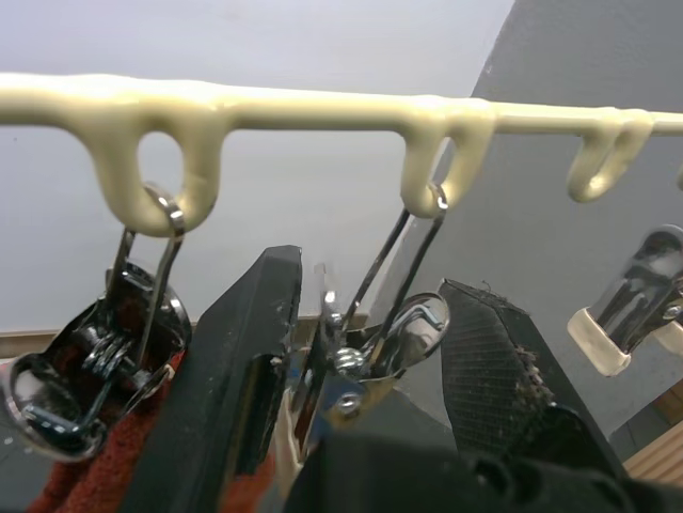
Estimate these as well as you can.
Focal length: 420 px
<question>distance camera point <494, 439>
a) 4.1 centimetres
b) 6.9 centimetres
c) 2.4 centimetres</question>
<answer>b)</answer>
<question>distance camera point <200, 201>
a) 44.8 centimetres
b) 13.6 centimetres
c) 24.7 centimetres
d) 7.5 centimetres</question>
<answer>d)</answer>
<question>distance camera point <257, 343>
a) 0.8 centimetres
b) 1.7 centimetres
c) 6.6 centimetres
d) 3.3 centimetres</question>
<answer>c)</answer>
